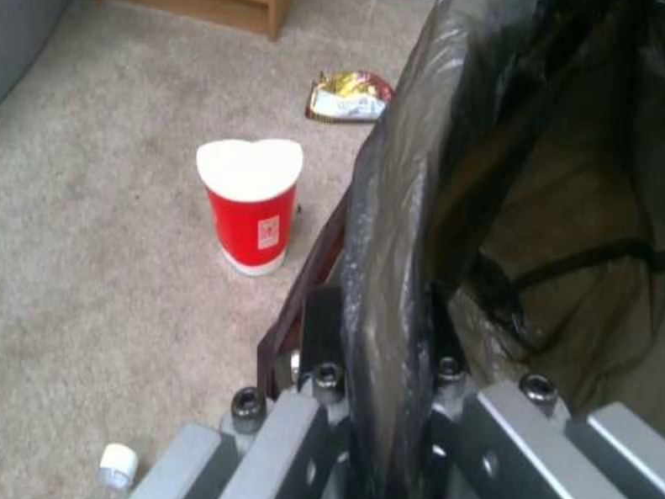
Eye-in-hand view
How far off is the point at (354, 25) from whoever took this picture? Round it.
About 37 in.

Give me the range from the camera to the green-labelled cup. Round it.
Not in frame.

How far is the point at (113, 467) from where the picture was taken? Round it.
About 15 in.

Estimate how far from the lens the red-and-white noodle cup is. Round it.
About 19 in.

